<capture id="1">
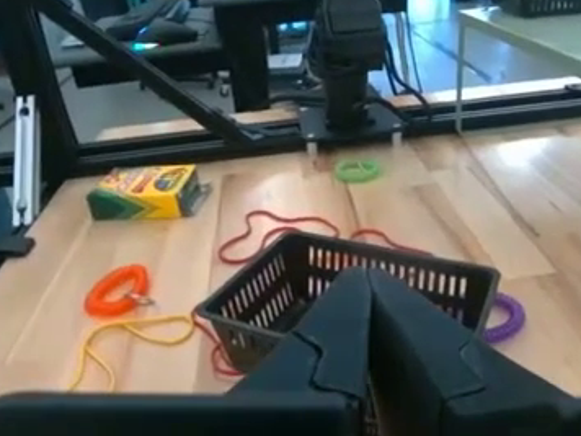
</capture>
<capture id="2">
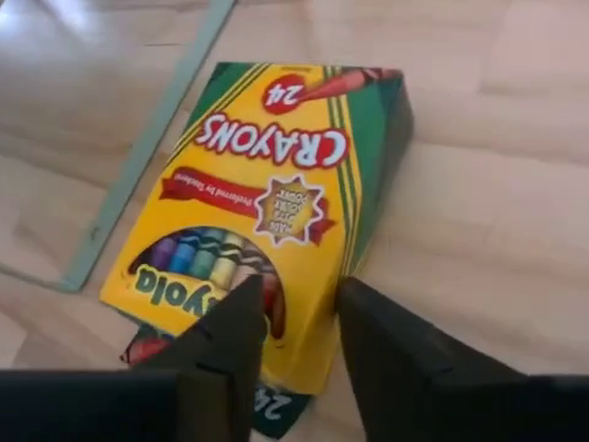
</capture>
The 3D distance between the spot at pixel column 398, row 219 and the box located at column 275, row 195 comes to 4.1 centimetres.
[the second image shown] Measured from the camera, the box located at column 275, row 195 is 11.0 centimetres away.
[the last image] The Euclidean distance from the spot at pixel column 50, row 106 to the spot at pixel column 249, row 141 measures 15.6 centimetres.
